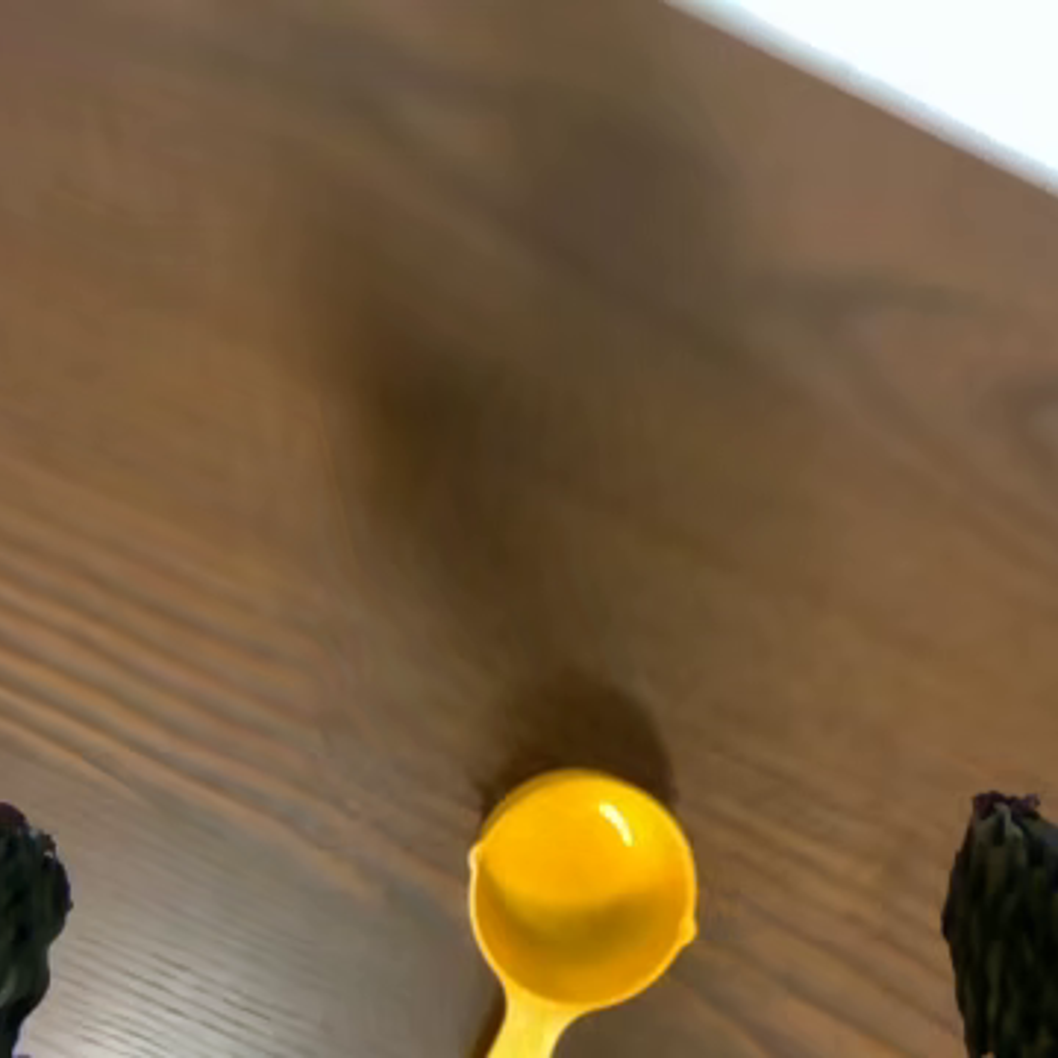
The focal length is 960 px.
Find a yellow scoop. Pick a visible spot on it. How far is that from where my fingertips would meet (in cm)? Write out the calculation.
Where the fingertips would meet: at (504, 867), depth ≈ 9.5 cm
Yellow scoop: at (580, 897), depth ≈ 29.4 cm
Ahead = object depth - fingertip depth = 29.4 - 9.5 = 19.9 cm
Right of the fingertips ≈ 2.1 cm
Down from the fingertips ≈ 8.0 cm
Total distance = √(ahead² + right² + down²) = √(19.9² + 2.1² + 8.0²) = 21.6 cm
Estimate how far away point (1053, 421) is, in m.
0.365
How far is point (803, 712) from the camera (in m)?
0.326
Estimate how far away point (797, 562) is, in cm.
33.7
